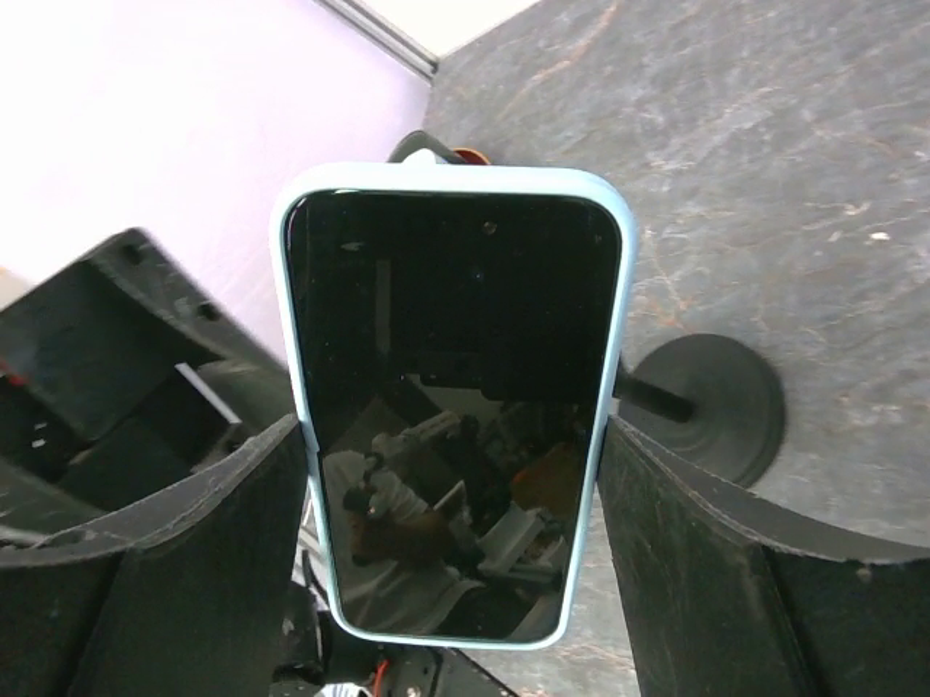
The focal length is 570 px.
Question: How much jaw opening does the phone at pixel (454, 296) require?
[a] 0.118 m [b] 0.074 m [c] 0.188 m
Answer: b

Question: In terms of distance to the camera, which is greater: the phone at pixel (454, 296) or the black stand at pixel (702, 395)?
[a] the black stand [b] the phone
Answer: a

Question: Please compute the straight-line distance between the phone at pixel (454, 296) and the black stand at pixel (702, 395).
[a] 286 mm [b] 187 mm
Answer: a

